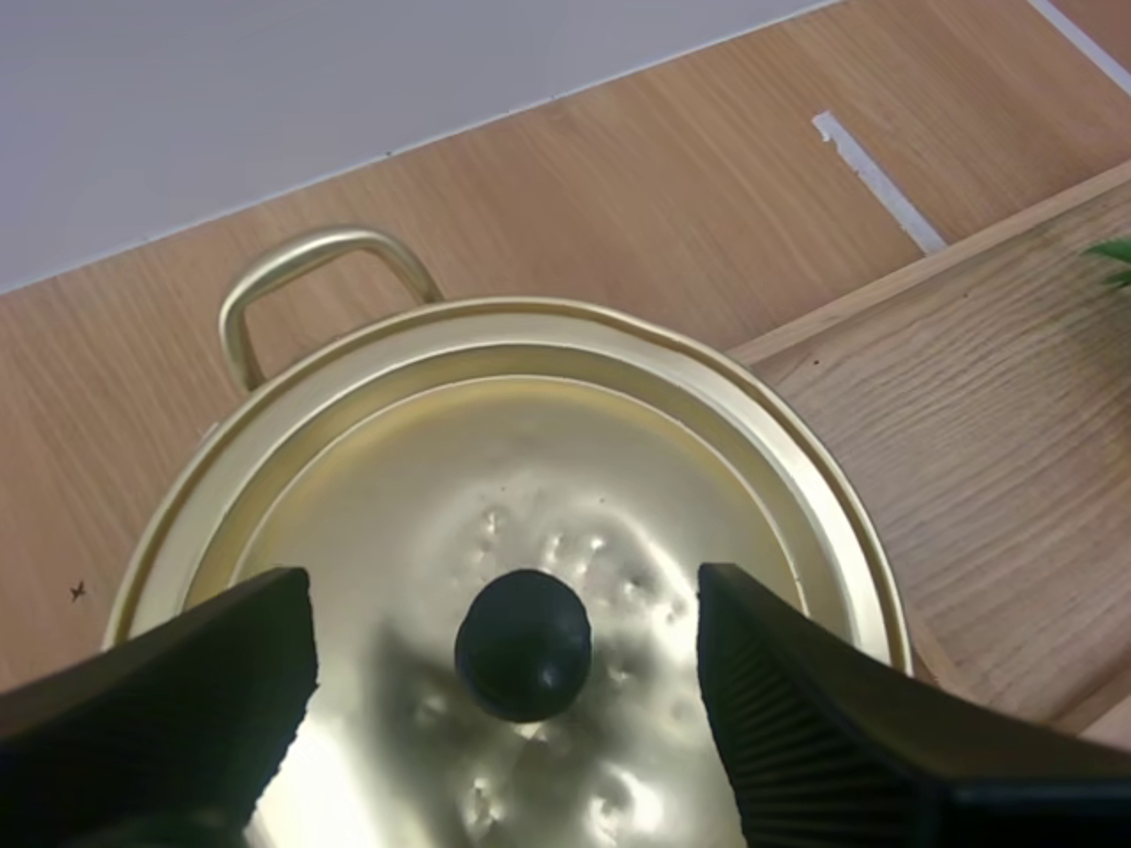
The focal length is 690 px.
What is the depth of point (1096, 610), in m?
0.229
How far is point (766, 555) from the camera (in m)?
0.162
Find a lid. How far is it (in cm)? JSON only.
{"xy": [601, 469], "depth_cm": 16.4}
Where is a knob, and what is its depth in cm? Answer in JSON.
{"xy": [522, 643], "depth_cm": 12.2}
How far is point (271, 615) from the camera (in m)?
0.102
